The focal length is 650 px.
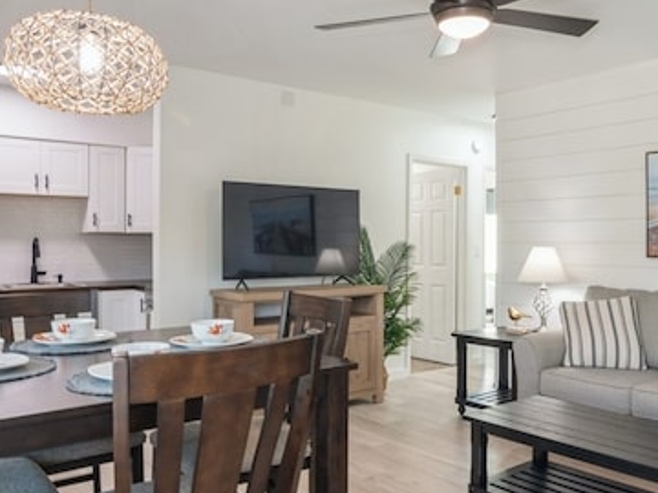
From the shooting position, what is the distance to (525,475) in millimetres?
3111

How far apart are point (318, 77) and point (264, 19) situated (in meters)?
1.28

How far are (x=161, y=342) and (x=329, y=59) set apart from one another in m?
2.63

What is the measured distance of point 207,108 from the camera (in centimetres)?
480

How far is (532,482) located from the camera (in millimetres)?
3018

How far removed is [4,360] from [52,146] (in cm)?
393

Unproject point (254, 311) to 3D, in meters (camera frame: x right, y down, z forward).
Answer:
(-0.55, 0.49, 4.93)

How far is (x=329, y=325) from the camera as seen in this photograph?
242 centimetres

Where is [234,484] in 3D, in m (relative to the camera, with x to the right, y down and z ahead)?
(-0.21, 0.54, 1.50)

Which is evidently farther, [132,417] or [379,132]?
[379,132]

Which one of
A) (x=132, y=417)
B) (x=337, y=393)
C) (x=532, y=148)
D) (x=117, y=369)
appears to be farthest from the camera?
(x=532, y=148)

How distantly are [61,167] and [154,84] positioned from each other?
3.49 metres

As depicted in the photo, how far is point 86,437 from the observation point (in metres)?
1.64

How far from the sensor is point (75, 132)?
18.5 ft

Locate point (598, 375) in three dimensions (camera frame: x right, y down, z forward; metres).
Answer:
(1.60, 0.76, 3.73)

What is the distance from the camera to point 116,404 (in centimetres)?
136

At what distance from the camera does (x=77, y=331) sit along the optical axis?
7.91ft

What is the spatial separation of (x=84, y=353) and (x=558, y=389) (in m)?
2.75

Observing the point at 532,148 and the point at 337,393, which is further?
the point at 532,148

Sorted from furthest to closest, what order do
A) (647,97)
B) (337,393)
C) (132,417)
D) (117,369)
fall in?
(647,97), (337,393), (132,417), (117,369)

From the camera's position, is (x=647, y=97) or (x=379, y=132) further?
(x=379, y=132)

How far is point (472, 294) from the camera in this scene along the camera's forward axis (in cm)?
658

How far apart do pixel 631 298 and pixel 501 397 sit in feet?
3.84
